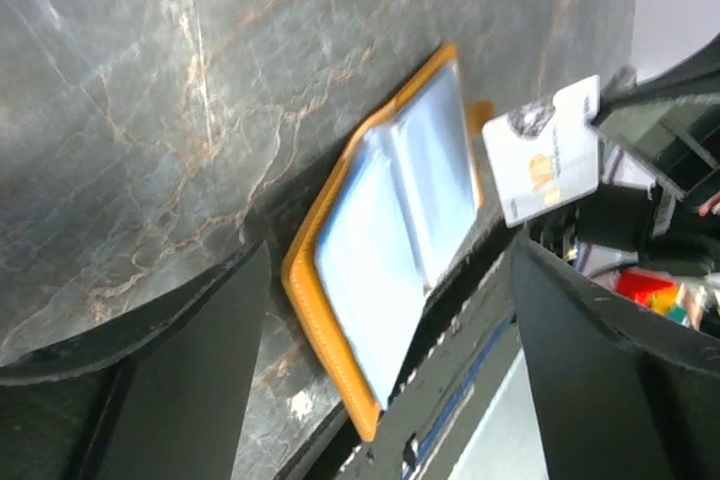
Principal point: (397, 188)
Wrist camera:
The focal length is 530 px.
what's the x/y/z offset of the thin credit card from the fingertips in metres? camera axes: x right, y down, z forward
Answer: 0.067, -0.041, 0.096
